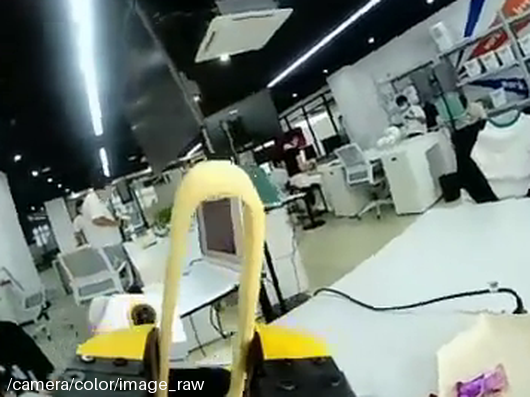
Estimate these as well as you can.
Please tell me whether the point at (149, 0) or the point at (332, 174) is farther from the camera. the point at (332, 174)
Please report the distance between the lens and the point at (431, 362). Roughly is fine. around 0.4 m
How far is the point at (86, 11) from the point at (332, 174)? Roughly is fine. around 3.6 m
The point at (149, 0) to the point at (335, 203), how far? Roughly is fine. around 3.5 m
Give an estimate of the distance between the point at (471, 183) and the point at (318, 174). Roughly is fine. around 3.5 m
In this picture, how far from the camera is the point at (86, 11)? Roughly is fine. around 1.6 m
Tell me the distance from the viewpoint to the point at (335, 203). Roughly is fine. around 4.4 m
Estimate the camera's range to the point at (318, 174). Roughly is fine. around 4.5 m
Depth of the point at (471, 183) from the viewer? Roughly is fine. around 1.0 m
